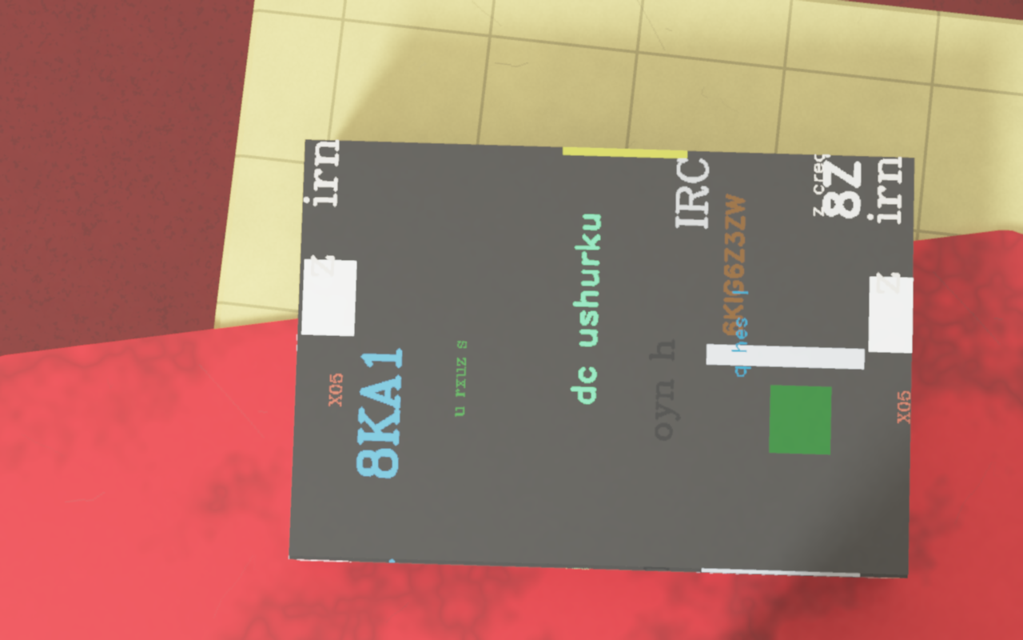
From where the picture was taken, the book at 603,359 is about 0.772 m away.
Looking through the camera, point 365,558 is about 0.767 m away.
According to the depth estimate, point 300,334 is 0.773 m from the camera.
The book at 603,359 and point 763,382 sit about 0.048 m from each other.
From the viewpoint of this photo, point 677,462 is 0.769 m away.
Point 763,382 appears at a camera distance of 0.771 m.
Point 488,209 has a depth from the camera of 0.777 m.
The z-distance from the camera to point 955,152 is 0.813 m.
